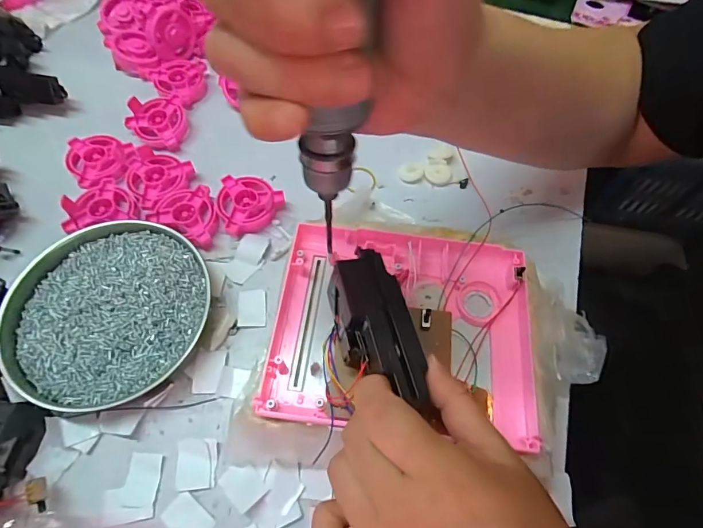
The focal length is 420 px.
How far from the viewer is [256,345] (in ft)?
0.98

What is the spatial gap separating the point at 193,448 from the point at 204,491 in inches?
1.04

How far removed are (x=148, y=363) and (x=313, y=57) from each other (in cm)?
24.1

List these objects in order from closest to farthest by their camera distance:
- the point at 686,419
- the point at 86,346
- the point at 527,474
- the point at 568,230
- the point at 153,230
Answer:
the point at 527,474 → the point at 86,346 → the point at 153,230 → the point at 568,230 → the point at 686,419

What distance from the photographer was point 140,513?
0.813ft

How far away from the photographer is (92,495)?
25.2cm

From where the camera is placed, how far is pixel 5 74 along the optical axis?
0.39 meters

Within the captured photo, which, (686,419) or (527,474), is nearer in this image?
(527,474)

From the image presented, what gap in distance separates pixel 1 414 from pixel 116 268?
0.11 m

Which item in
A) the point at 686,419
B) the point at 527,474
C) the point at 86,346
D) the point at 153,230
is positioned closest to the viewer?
the point at 527,474

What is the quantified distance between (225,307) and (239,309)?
0.036 feet

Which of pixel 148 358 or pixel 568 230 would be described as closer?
pixel 148 358

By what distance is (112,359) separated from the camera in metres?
0.28

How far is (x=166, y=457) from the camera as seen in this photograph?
26.4 cm

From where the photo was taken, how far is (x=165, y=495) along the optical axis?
254 mm

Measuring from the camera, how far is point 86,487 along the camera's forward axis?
0.25 m

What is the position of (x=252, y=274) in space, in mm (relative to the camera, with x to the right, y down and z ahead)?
(-78, 8, 326)

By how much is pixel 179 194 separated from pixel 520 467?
30.5 cm

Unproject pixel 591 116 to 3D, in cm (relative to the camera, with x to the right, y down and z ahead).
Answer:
(15.8, -9.7, 27.4)

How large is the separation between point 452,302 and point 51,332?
27.3cm

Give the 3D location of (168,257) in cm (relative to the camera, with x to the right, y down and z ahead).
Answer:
(-13.5, -0.4, 30.6)

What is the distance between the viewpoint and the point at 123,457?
0.26 m
